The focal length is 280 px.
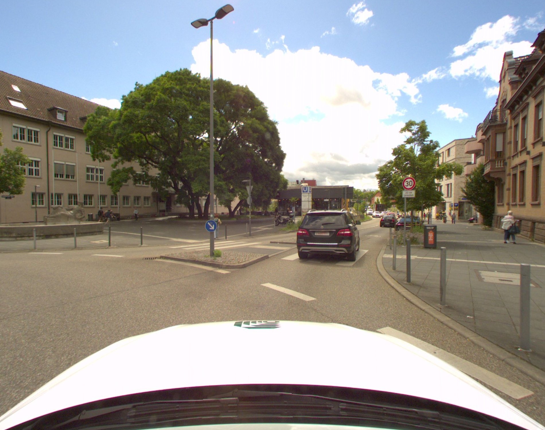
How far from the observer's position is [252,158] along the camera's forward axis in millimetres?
27619

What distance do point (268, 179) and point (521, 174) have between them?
20.3 metres

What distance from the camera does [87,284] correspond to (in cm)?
609

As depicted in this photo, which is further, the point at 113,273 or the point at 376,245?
the point at 376,245

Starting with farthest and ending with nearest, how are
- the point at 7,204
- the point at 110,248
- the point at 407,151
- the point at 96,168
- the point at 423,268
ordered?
1. the point at 96,168
2. the point at 7,204
3. the point at 407,151
4. the point at 110,248
5. the point at 423,268

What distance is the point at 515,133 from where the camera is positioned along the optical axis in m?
21.1

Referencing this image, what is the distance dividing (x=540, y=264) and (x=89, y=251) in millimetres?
16155

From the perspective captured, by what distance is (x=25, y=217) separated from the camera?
2794 cm

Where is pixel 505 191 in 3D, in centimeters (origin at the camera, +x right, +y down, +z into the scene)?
(1797, -181, 2309)

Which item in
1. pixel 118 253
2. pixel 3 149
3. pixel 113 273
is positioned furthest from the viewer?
pixel 3 149

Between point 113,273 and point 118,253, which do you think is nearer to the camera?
point 113,273

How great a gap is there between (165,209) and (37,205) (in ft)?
51.8

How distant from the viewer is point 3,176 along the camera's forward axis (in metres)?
20.5

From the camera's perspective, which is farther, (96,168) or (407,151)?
(96,168)

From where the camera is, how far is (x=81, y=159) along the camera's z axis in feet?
110

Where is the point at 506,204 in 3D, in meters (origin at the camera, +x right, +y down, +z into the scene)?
(17.81, -0.80, 22.81)

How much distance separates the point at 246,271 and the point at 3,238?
15308mm

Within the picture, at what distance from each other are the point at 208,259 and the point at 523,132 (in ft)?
72.4

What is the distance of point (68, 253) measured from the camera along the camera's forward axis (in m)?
11.1

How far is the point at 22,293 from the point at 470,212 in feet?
199

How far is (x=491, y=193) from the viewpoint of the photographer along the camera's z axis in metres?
26.8

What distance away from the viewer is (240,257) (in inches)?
365

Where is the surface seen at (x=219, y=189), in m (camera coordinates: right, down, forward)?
(-5.15, -2.36, 25.77)
